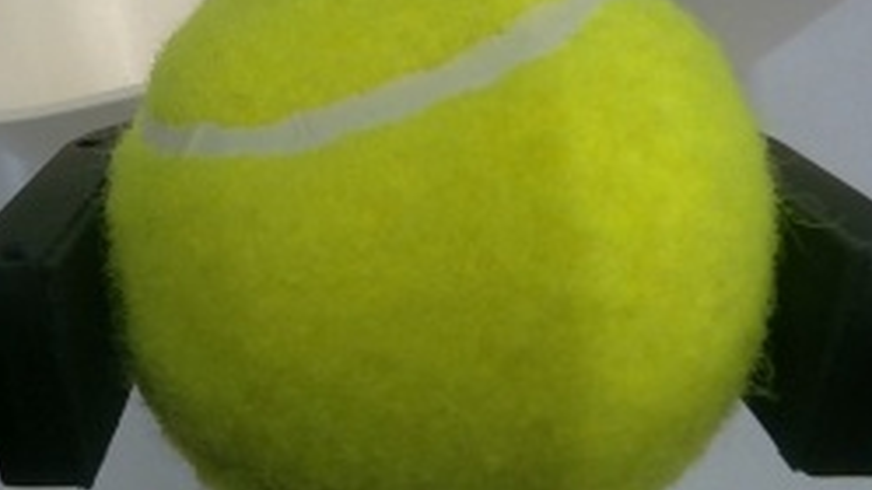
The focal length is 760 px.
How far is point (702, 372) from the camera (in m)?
0.065
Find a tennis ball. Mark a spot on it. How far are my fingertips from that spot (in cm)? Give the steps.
Where the fingertips would meet: pixel (419, 229), depth ≈ 11.2 cm
Tennis ball: pixel (439, 190), depth ≈ 6.0 cm
Forward = object depth - fingertip depth = 6.0 - 11.2 = -5.2 cm
Right of the fingertips ≈ -0.3 cm
Down from the fingertips ≈ -0.6 cm
Distance = √(forward² + right² + down²) = √((-5.2)² + (-0.3)² + (-0.6)²) = 5.2 cm
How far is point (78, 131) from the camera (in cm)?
13.1
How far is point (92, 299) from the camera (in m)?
0.079
